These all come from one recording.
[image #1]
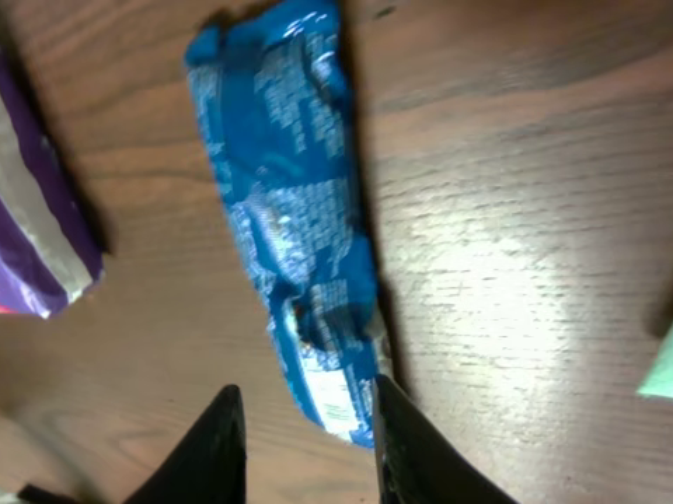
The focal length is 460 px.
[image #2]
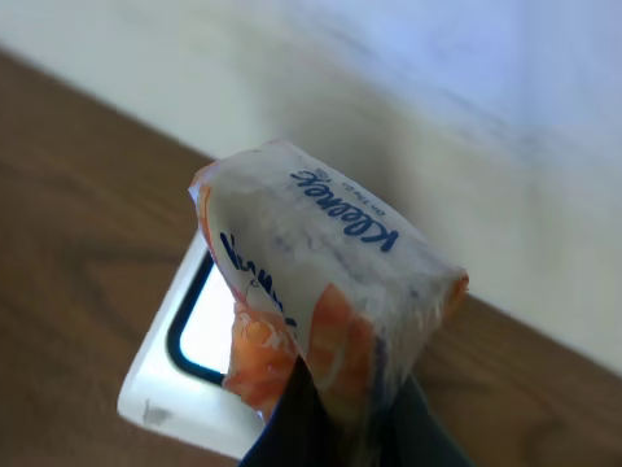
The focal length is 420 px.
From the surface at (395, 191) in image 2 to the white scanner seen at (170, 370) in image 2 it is 16 cm.
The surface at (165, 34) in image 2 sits 22 cm from the camera.
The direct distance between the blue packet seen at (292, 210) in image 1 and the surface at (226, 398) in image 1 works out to 8 cm.
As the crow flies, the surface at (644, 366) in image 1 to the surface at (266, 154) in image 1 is 15 cm.
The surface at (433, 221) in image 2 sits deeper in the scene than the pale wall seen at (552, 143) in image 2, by 8 cm.
